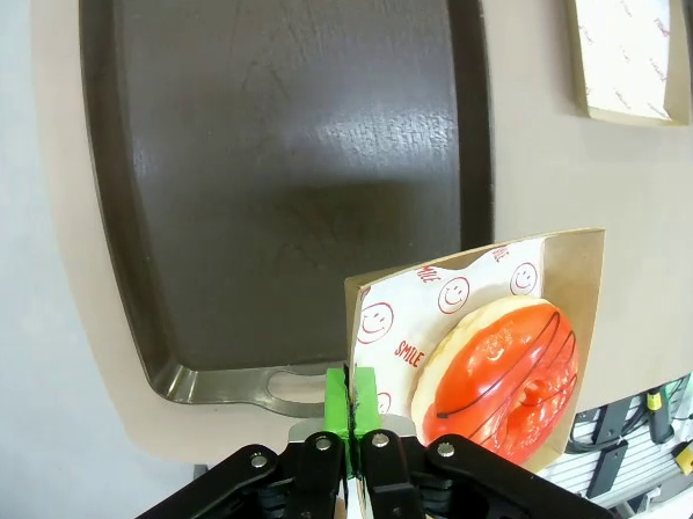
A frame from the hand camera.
> Tell me the distance between point x=188, y=5 and point x=347, y=67.
Options: 220mm | 129mm | 378mm
129mm
> Tell me the distance between point x=131, y=293 and point x=672, y=481.
Options: 751mm | 1209mm | 1945mm
1209mm
> Tell me the distance between point x=39, y=15 and point x=661, y=481.
Options: 1377mm | 932mm
1377mm
> How much farther than point x=39, y=15 is point x=661, y=481 from the camera?
Options: 177mm | 803mm | 293mm | 485mm
485mm
> Depth of point x=131, y=293 from the viewer?
Options: 306mm | 190mm
306mm
> At what distance from the camera does point x=672, y=481 appear?
Options: 1048mm | 719mm | 493mm
719mm
> Compute the depth of point x=320, y=235 in camera coordinates.
Options: 314mm | 654mm
314mm
